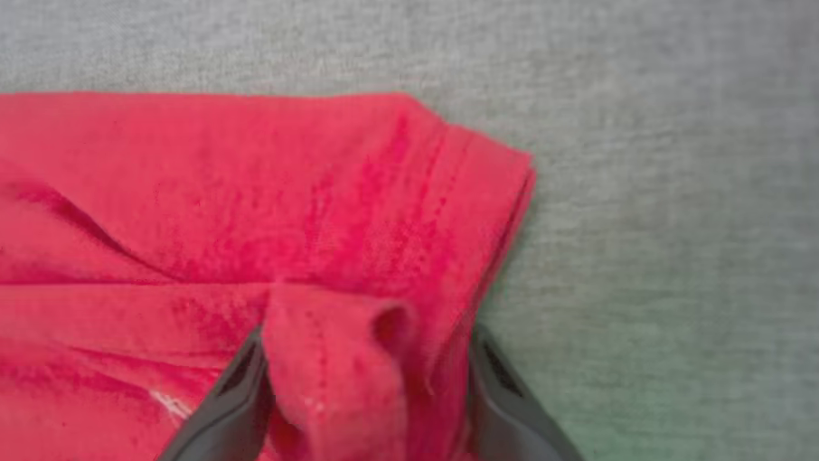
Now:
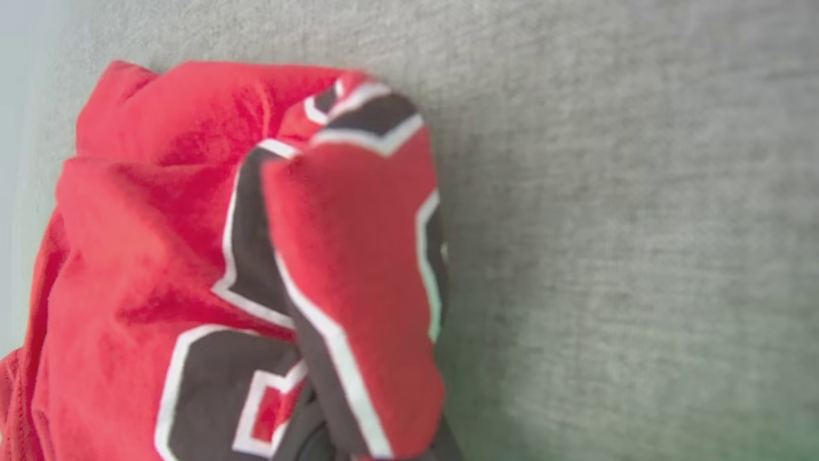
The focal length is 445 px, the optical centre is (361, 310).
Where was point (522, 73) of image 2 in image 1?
[139, 70]
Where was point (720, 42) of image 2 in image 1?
[229, 58]
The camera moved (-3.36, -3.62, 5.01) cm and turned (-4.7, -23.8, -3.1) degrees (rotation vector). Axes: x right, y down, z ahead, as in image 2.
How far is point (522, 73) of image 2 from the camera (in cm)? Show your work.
Match in image 1: (139, 70)
Lens distortion: small
With the camera's turn undone = (139, 70) rotated by (4.7, 23.8, 3.1) degrees = (348, 42)
Disparity in x = 348 - 522 = -174 px
Pixels from centre = 348 - 361 = -13 px
Depth = (focal length · move right - pixels from centre · move ahead) / disparity = (445 · (-3.36) - (-13) · 5.01) / (-174) = (-1495.2 - (-65.13)) / (-174) = -1430.07 / (-174) = 8.2 cm
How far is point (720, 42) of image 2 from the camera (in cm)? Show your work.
Match in image 1: (229, 58)
Lens distortion: too large to triangulate
Depth ≈ 6.0 cm
